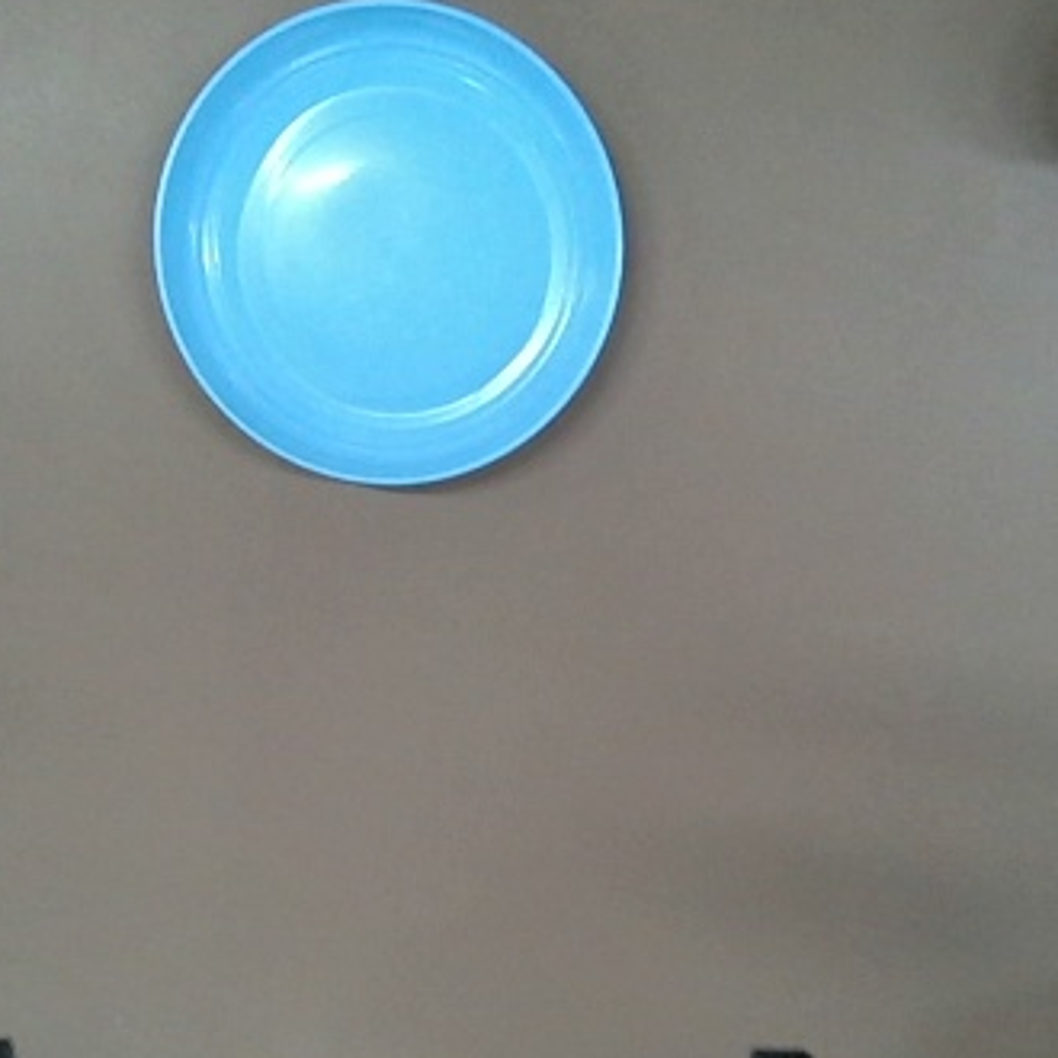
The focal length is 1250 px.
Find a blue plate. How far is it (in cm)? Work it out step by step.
Location: (389, 242)
Edge pixels: (155, 242), (623, 242)
Size in pixels = 623 - 155 = 468 px
Real size ~ 20.0 cm
Distance from the camera = focal length * real size / size in pixels = 1250 * 20.0 / 468 = 53.4 cm
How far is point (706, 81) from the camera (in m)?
0.53
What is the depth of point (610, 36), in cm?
52.5
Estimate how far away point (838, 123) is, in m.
0.53
